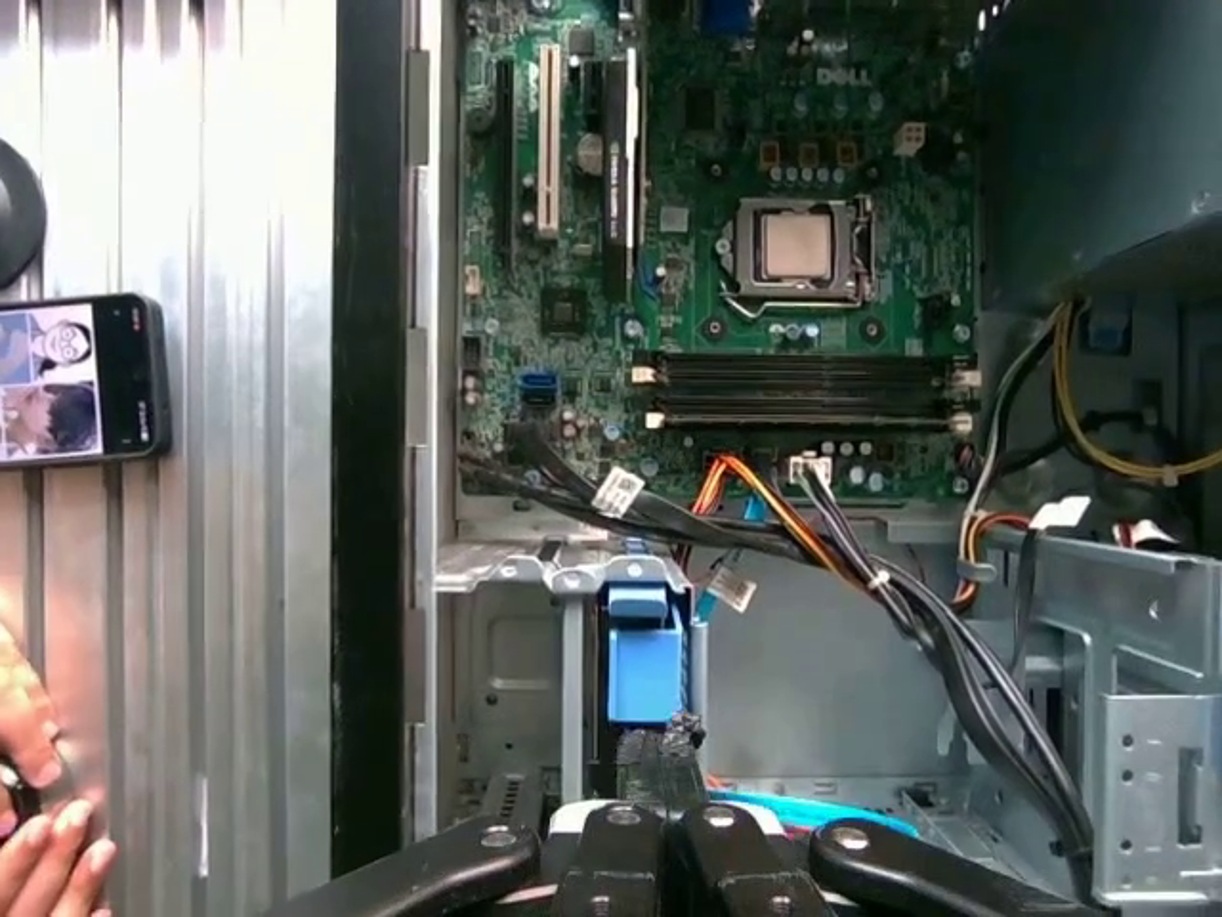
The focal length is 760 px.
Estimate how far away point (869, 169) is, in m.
0.36
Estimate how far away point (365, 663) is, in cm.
19.8
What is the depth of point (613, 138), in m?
0.29
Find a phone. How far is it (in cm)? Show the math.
Pixel: (83, 362)
Opposite edges: (74, 299), (87, 462)
Span in pixels = sqrt((87 - 74)^2 + (462 - 299)^2) = 164 px
Real span ≈ 7.8 cm
Depth = focal length * real span / span in pixels = 760 * 7.8 / 164 = 36.1 cm
